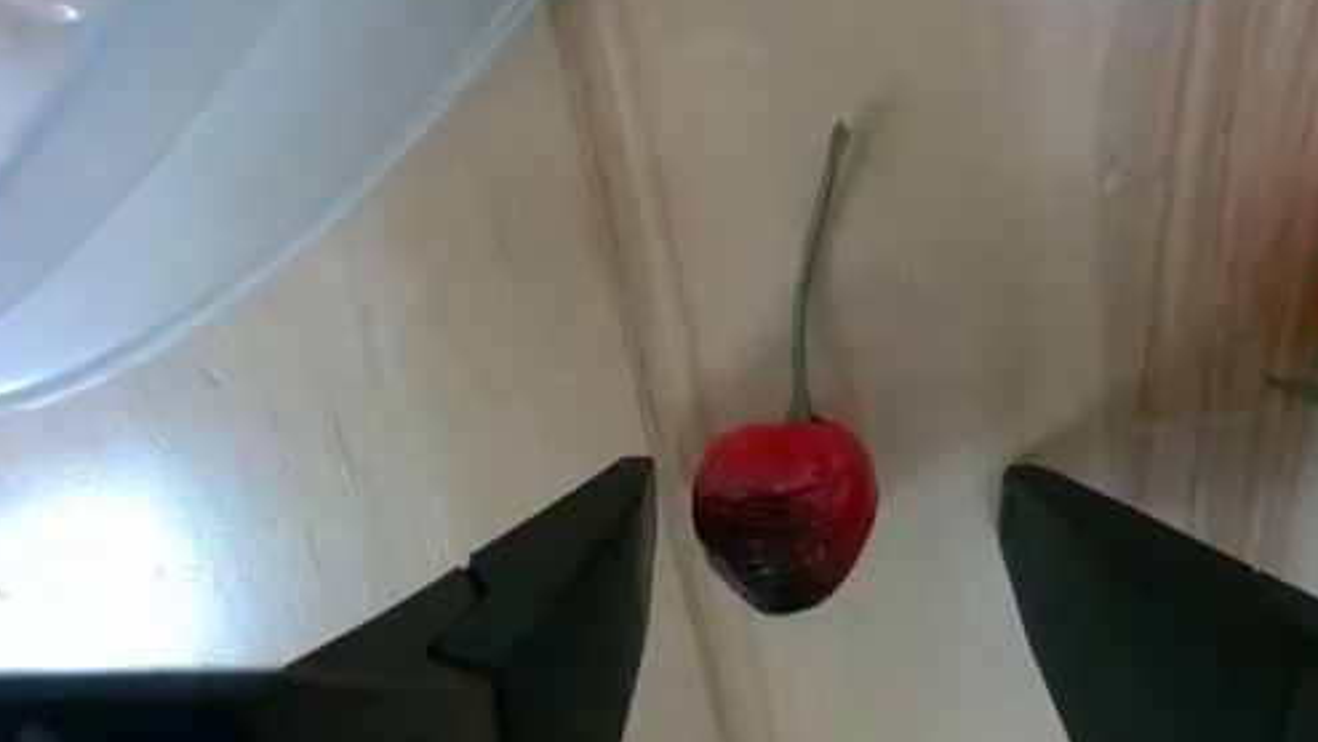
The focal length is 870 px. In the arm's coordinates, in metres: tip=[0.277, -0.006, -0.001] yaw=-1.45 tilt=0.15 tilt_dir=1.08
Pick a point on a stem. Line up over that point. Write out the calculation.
Stem: pixel (804, 415)
Spot straight below the gripper: (834, 497)
Error right in the image: about -0.004 m
Error up in the image: about 0.011 m
Image right, in the arm's axes = (cos(yaw), sin(yaw)) = (cos(-1.45), sin(-1.45)) = (0.121, -0.993)
Image up, in the arm's axes = (-sin(yaw), cos(yaw)) = (0.993, 0.121)
Move = error right * image right + error up * image up = -0.004 * (0.121, -0.993) + 0.011 * (0.993, 0.121) = (0.010, 0.005) m
Goal = tip + move = (0.277, -0.006) + (0.010, 0.005) = (0.287, -0.001) m
Length of the move = sqrt(0.010^2 + 0.005^2) = 0.011 m
Lined up before moving (within 0.02 m)? 0.011 < 0.02, so yes
